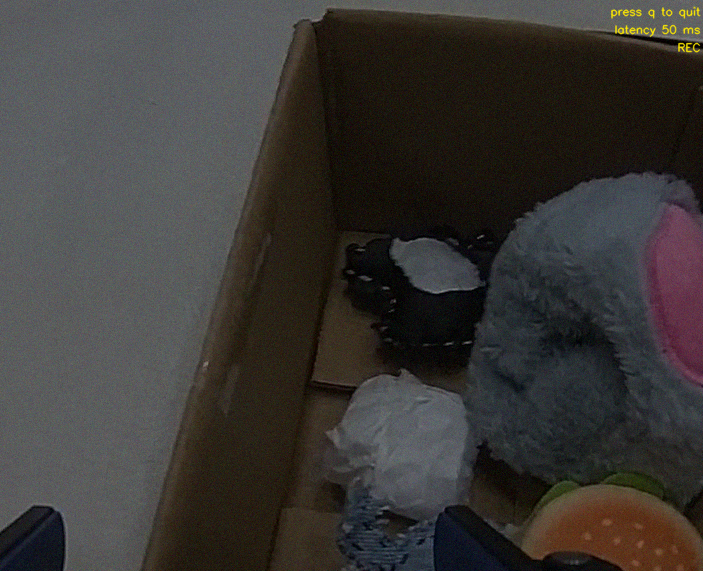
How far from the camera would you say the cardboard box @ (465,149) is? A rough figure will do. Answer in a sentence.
The camera is 23 centimeters from the cardboard box @ (465,149).
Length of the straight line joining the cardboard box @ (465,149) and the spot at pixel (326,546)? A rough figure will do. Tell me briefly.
Around 12 centimeters.
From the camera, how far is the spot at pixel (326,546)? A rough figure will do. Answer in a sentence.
It's 19 centimeters away.
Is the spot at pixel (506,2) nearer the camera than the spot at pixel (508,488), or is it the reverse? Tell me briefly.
The spot at pixel (508,488), I think.
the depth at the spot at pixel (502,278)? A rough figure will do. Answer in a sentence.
Its depth is about 19 centimeters.
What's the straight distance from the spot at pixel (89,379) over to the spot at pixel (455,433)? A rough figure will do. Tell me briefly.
Approximately 13 centimeters.
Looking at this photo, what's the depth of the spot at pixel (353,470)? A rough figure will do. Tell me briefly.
Roughly 19 centimeters from the viewpoint.
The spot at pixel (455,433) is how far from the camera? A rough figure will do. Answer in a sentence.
The camera is 19 centimeters from the spot at pixel (455,433).
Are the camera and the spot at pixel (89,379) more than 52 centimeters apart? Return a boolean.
False
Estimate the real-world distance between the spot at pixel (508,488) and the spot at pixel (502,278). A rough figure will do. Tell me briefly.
About 6 centimeters.
